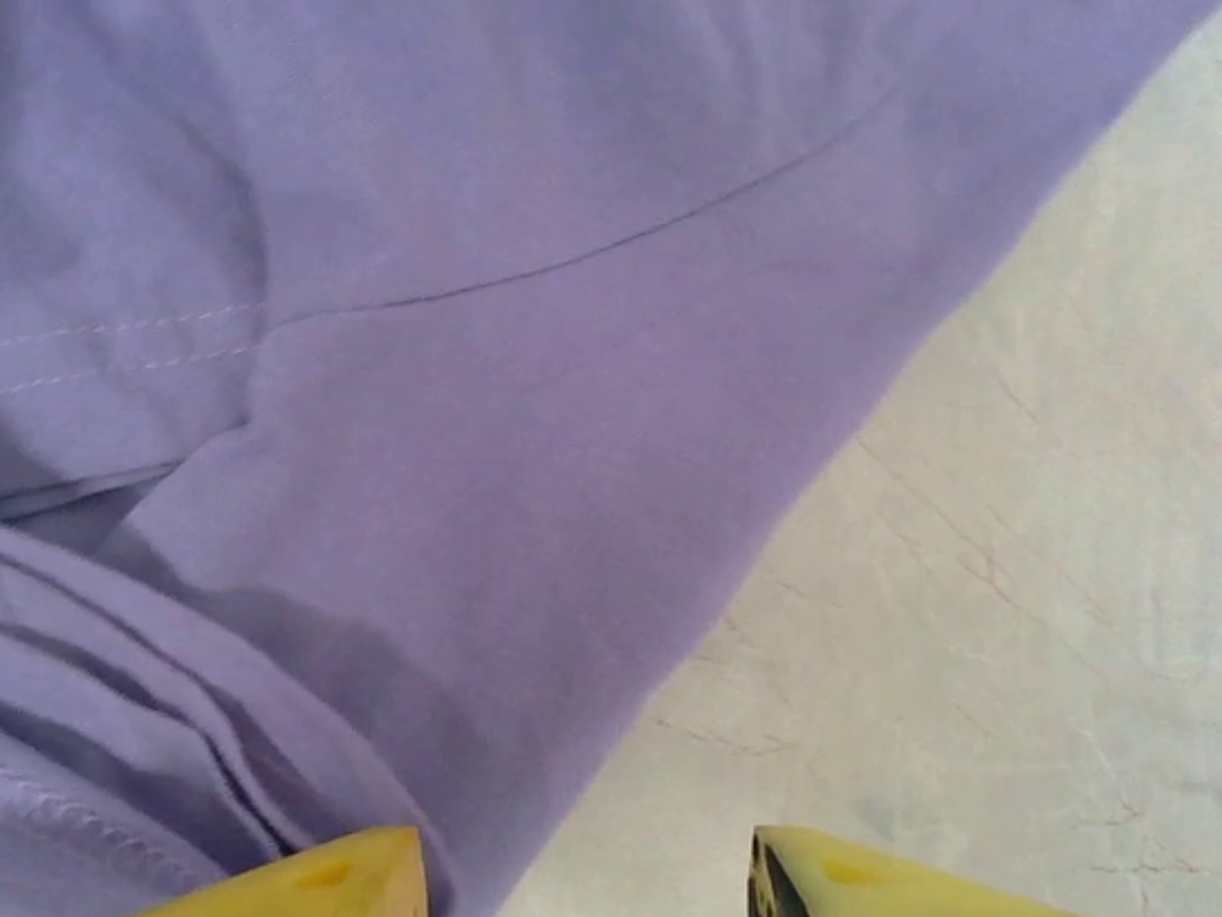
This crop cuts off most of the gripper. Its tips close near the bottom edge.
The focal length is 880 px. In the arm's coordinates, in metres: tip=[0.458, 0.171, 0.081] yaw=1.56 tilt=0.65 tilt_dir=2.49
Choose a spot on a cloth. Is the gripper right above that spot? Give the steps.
Cloth: at (427, 337)
Spot straight below the gripper: (446, 773)
Error right in the image ≈ -0.003 m
Error up in the image ≈ 0.072 m
Image right, in the arm's axes = (cos(yaw), sin(yaw)) = (cos(1.56), sin(1.56)) = (0.011, 1.000)
Image up, in the arm's axes = (-sin(yaw), cos(yaw)) = (-1.000, 0.011)
Move = error right × image right + error up × image up = -0.003 × (0.011, 1.000) + 0.072 × (-1.000, 0.011) = (-0.072, -0.002) m
Target = tip + move = (0.458, 0.171) + (-0.072, -0.002) = (0.386, 0.169) m
Length of the move = √((-0.072)² + (-0.002)²) = 0.072 m
Lined up (within 0.02 m)? 0.072 ≥ 0.02, so no
